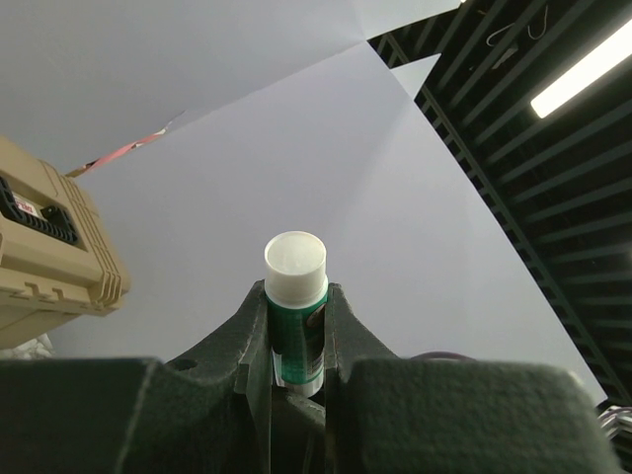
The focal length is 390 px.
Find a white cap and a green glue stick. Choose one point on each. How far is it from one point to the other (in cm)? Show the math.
White cap: pixel (294, 254), depth: about 11.6 cm
Green glue stick: pixel (297, 281), depth: about 11.4 cm
Difference across the image: about 0.8 cm
Depth difference = 11.6 - 11.4 = 0.2 cm
Total distance = sqrt(difference across the image^2 + depth difference^2) = sqrt(0.8^2 + 0.2^2) = 0.8 cm
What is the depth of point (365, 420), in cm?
3.6
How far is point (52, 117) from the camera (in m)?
0.693
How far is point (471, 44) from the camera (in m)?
2.208
